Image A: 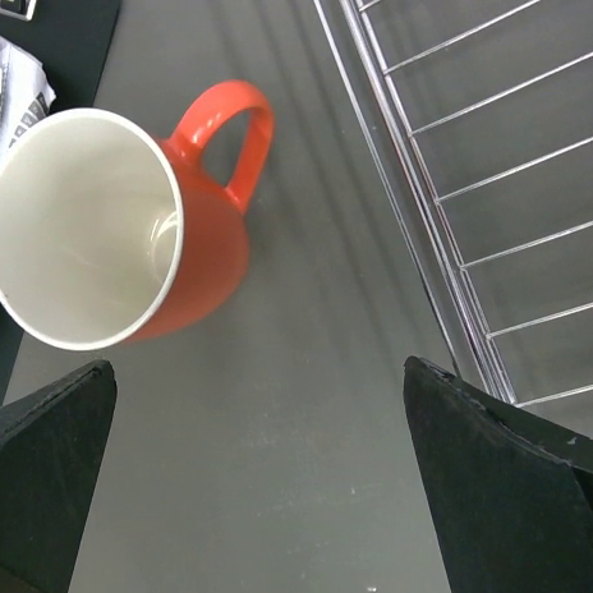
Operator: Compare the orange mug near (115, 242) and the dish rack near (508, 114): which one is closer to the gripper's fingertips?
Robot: The orange mug
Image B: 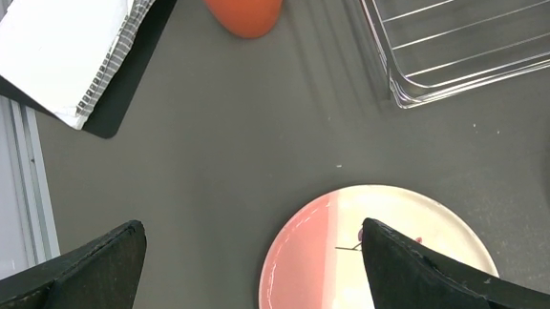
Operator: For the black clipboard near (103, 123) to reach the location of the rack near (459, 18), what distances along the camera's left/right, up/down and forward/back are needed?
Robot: 373 millimetres to the right; 95 millimetres up; 59 millimetres back
